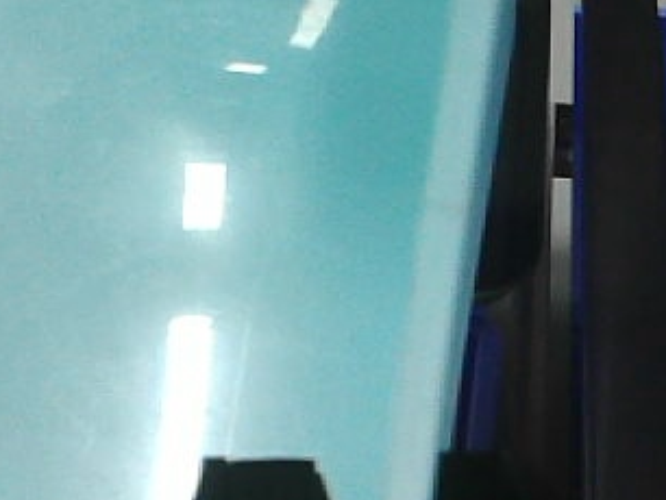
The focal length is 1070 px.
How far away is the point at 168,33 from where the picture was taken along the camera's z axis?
223mm

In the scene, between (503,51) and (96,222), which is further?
(96,222)

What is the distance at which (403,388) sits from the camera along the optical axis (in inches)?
4.40

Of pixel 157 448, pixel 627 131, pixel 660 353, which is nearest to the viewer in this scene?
pixel 157 448

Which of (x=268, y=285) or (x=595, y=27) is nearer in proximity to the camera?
(x=268, y=285)

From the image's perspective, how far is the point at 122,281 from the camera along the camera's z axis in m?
0.212

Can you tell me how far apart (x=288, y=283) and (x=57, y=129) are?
0.056 metres

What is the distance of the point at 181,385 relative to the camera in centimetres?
20.7

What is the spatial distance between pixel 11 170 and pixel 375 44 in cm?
7.8

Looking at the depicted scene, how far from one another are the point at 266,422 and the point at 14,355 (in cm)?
5.0

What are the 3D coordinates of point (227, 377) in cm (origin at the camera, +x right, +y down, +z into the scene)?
(-2.0, 2.4, 20.7)

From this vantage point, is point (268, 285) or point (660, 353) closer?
point (268, 285)

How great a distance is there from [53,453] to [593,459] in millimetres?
214

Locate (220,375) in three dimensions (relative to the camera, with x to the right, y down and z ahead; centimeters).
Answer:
(-2.1, 2.4, 20.8)

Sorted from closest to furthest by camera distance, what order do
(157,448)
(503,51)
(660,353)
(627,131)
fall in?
(503,51) < (157,448) < (660,353) < (627,131)

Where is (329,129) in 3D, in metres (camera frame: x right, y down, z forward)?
(-0.001, -0.025, 0.219)

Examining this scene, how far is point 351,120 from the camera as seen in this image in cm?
22.0

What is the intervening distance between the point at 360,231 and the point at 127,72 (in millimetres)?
57

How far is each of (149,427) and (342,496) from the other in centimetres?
3.9

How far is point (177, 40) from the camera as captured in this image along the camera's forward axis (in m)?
0.222

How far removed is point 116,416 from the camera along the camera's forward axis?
0.674 feet

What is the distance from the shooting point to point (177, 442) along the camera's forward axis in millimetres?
204

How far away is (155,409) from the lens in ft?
0.674
